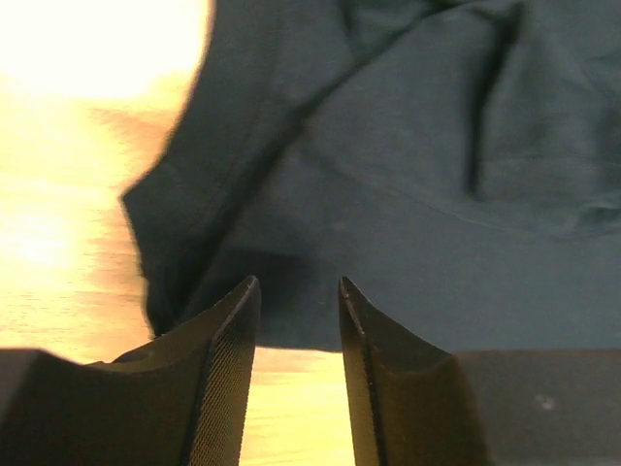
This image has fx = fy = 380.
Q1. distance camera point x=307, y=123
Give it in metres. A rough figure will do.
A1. 0.16m

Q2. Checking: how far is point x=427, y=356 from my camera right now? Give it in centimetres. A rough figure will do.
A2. 7cm

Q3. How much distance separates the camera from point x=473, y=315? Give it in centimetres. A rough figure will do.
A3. 23cm

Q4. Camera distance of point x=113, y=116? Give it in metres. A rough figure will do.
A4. 0.14m

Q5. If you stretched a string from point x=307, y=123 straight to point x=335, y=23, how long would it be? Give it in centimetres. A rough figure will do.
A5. 4cm

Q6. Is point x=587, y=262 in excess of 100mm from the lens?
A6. Yes

